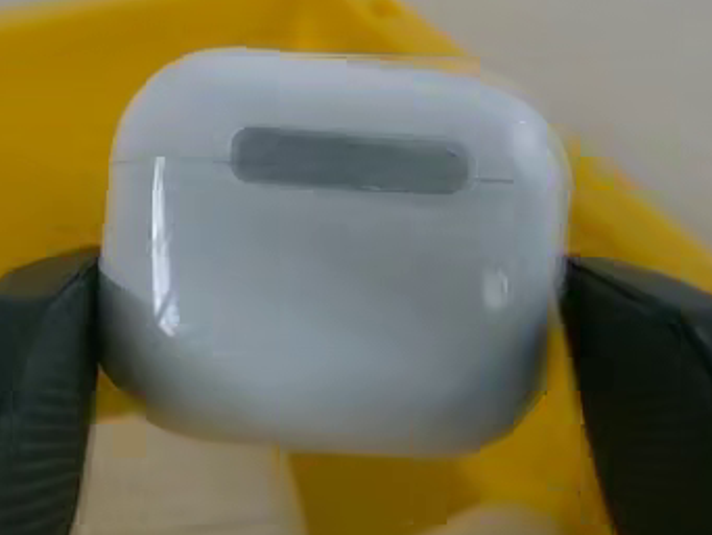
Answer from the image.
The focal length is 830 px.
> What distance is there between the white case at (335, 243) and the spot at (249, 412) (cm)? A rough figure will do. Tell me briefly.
That's roughly 2 cm.
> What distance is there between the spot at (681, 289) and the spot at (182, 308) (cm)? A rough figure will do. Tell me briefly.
That's roughly 5 cm.
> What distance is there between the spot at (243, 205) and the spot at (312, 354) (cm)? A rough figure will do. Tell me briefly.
That's roughly 2 cm.
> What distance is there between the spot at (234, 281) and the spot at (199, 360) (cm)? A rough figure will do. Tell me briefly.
That's roughly 1 cm.
